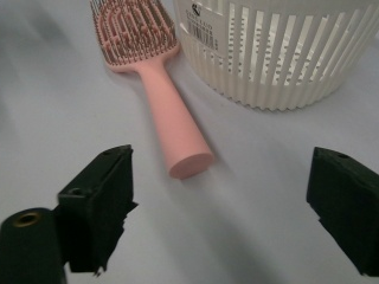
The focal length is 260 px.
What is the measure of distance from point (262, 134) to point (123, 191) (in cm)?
13.0

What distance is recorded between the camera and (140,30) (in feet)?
0.80

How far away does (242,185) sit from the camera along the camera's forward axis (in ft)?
0.56

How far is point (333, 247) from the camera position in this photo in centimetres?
14.6

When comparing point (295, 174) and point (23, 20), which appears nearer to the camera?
point (295, 174)

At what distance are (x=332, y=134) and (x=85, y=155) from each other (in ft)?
0.60

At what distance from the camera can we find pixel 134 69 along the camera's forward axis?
227mm

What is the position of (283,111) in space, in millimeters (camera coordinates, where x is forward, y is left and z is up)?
(198, -73, 23)

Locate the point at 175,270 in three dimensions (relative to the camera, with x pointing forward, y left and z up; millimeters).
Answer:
(148, 8, -74)

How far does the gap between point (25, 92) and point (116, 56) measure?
0.297 feet

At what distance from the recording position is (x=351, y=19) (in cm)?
13.3

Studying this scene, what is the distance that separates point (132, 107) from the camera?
216 millimetres

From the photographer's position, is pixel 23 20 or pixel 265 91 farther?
pixel 23 20

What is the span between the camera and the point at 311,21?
13.7 cm

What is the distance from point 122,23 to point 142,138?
129mm

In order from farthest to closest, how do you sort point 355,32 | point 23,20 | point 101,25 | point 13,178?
point 23,20 > point 101,25 > point 13,178 > point 355,32

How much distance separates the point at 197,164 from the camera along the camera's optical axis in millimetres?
164
